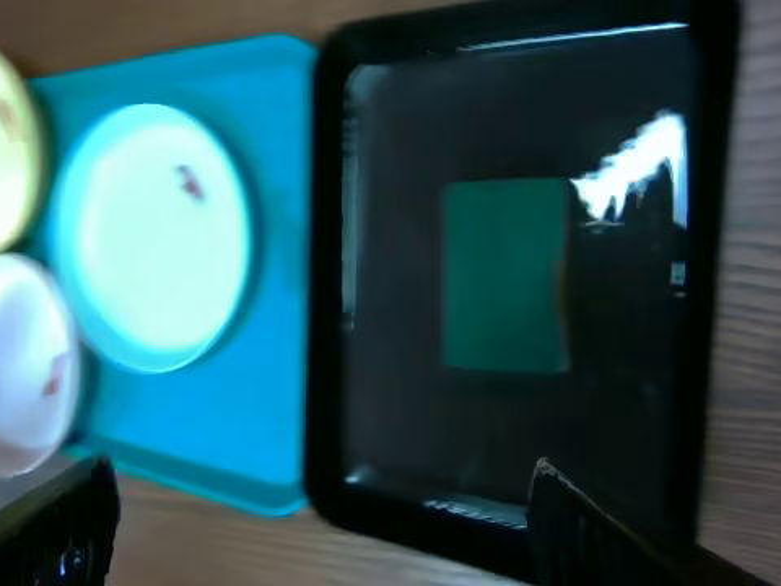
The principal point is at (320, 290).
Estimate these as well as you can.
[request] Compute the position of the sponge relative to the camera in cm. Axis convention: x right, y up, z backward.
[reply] [8.9, 0.6, -25.5]
